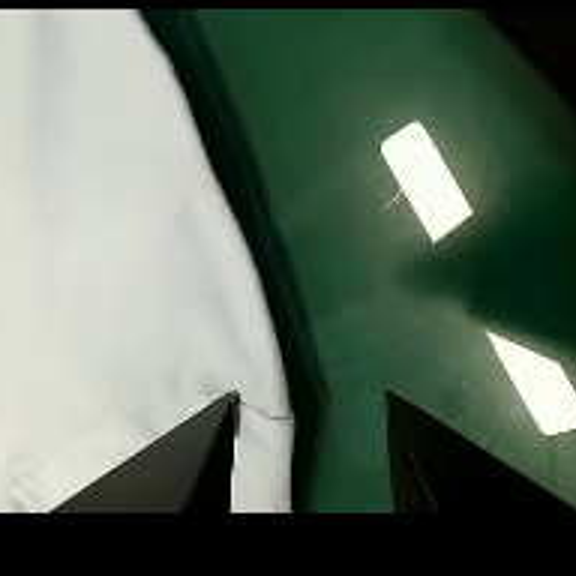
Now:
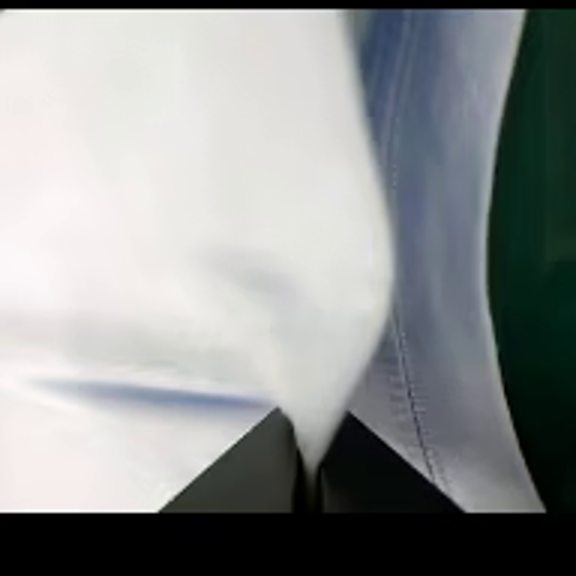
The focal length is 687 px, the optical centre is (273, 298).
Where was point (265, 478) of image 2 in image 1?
on the gripper
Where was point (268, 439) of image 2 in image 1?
on the gripper
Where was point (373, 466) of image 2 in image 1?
on the gripper
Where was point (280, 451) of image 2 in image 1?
on the gripper
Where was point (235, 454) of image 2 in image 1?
on the gripper
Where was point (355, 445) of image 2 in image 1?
on the gripper
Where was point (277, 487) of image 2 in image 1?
on the gripper
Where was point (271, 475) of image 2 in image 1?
on the gripper
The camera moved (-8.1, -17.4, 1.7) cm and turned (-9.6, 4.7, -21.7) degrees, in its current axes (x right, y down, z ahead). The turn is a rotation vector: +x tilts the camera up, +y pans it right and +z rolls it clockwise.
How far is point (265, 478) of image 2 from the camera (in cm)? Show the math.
Match in image 1: it moves with the camera, so can't triangulate
Depth by eye: about 11.8 cm
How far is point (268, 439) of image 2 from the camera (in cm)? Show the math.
Match in image 1: it moves with the camera, so can't triangulate
Depth by eye: about 13.5 cm
